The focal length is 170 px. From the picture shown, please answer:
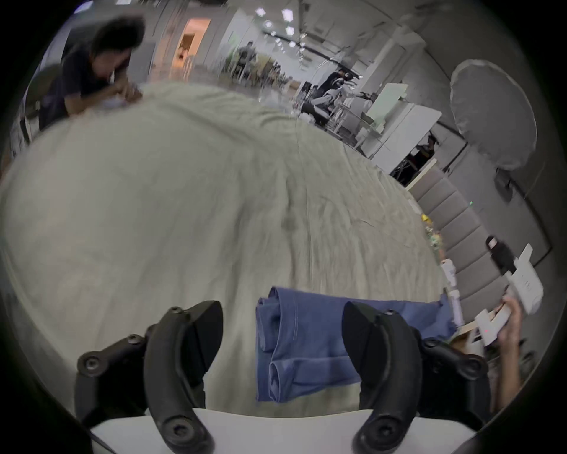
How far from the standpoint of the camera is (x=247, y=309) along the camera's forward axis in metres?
0.16

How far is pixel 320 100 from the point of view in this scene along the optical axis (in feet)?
10.19

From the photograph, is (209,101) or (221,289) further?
(209,101)

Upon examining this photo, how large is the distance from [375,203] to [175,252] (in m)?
0.58

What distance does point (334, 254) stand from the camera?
10.57 inches

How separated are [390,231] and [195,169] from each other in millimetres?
530

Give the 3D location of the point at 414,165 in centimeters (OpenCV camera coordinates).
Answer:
(302.0, -145.3, 296.2)

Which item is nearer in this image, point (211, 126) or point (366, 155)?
point (211, 126)

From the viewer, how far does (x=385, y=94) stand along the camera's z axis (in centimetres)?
283.8

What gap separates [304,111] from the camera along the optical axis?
3.23 metres

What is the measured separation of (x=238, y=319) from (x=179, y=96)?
738 mm

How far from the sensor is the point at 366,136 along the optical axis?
3.63 meters

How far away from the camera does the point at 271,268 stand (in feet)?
0.66

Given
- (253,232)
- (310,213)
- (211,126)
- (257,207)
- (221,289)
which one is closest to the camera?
(221,289)

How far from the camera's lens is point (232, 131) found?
0.38 m

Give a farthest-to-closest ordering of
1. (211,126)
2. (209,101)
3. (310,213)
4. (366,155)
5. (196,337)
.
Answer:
(366,155), (209,101), (211,126), (310,213), (196,337)

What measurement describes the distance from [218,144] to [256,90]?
15.887 ft

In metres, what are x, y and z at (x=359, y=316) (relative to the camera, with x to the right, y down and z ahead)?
(0.045, 0.052, 0.084)

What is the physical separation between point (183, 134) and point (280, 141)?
27.5 cm

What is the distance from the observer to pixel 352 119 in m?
4.13

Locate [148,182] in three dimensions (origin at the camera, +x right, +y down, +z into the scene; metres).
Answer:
(-0.193, -0.064, 0.184)

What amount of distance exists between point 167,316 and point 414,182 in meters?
1.62

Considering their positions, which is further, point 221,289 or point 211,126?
point 211,126
